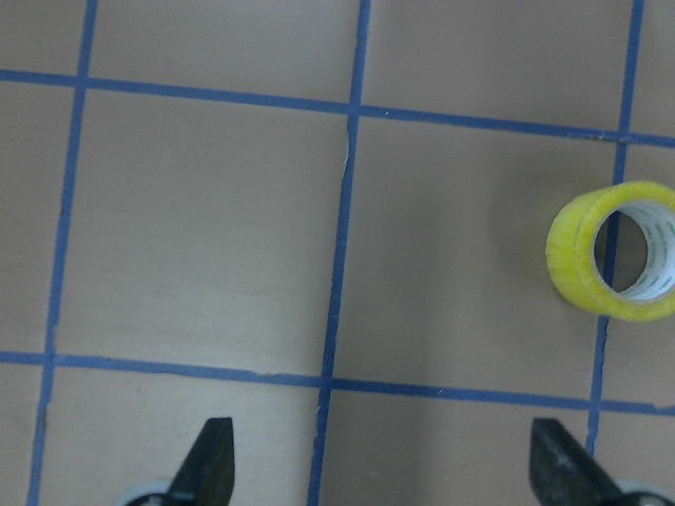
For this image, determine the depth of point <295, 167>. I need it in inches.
16.0 inches
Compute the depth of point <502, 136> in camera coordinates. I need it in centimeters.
41.4 centimeters
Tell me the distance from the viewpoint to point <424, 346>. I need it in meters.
0.406 meters
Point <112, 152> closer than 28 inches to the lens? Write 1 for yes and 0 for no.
1
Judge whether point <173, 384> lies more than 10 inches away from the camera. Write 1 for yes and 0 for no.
1
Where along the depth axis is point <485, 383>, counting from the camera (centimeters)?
40.8 centimeters
